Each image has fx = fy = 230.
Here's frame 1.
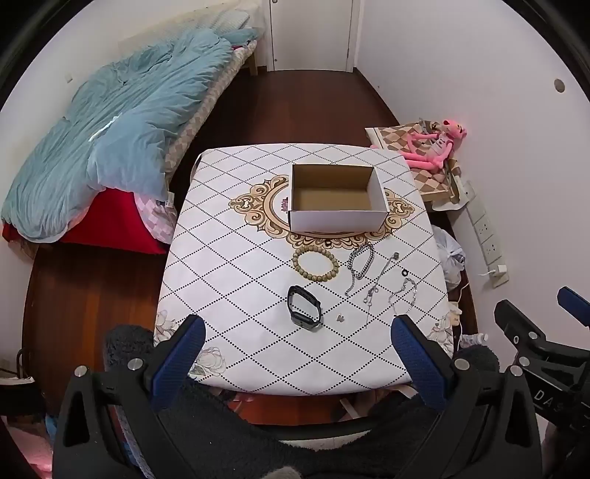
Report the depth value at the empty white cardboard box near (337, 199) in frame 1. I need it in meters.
0.482
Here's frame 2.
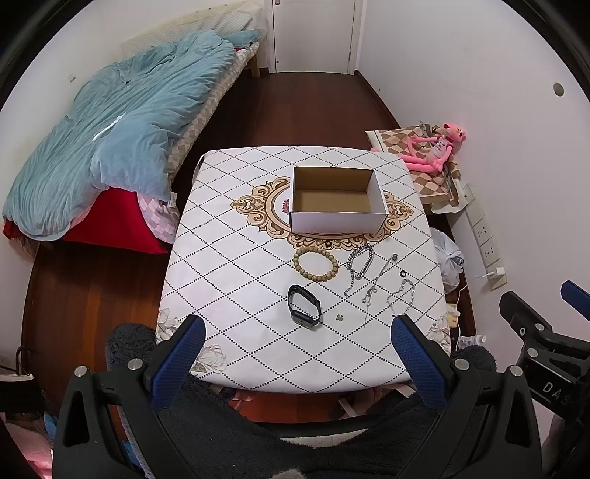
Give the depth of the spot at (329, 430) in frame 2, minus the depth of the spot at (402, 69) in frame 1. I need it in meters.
-0.708
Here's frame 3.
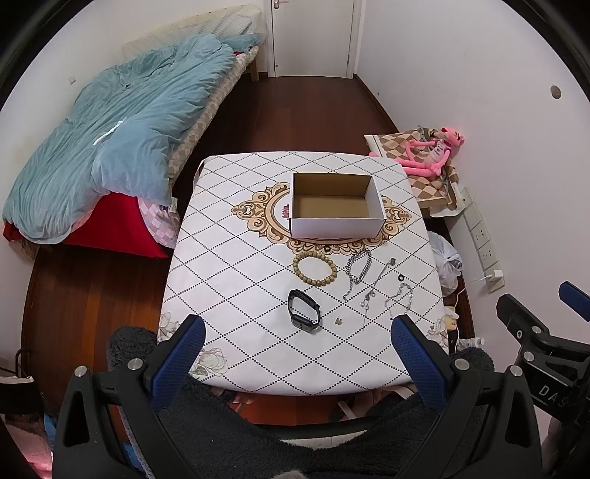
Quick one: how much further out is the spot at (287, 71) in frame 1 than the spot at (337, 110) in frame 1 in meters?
0.441
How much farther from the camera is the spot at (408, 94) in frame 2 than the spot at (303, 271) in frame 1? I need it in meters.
0.660
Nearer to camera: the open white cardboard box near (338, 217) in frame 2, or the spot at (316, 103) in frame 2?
open white cardboard box near (338, 217) in frame 2
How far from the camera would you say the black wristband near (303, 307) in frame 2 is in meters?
0.389
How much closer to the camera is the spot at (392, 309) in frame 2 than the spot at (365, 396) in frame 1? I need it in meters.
0.224
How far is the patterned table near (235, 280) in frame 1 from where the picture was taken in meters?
0.402
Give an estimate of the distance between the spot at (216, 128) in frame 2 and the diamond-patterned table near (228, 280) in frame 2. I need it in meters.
1.432
